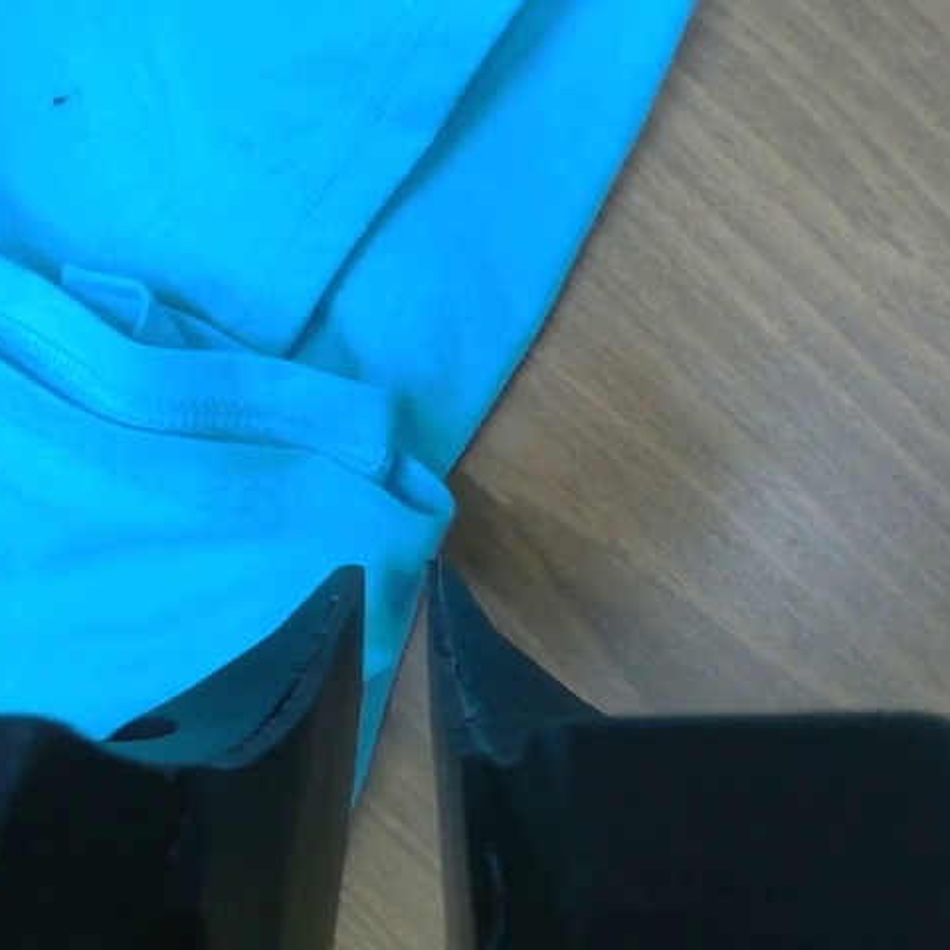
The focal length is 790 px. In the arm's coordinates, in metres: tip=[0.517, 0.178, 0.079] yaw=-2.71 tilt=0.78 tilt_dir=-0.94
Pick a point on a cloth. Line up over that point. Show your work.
Cloth: pixel (169, 287)
Spot straight below the gripper: (422, 553)
Gap right in the picture ≈ -0.061 m
Gap up in the picture ≈ 0.061 m
Picture right, in the arm's axes = (cos(yaw), sin(yaw)) = (cos(-2.71), sin(-2.71)) = (-0.908, -0.418)
Picture up, in the arm's axes = (-sin(yaw), cos(yaw)) = (0.418, -0.908)
Move = gap right · picture right + gap up · picture up = -0.061 · (-0.908, -0.418) + 0.061 · (0.418, -0.908) = (0.081, -0.030) m
New position = tip + move = (0.517, 0.178) + (0.081, -0.030) = (0.598, 0.148) m
Length of the move = √(0.081² + (-0.030)²) = 0.086 m
Lined up before the move (within 0.02 m)? 0.086 ≥ 0.02, so no
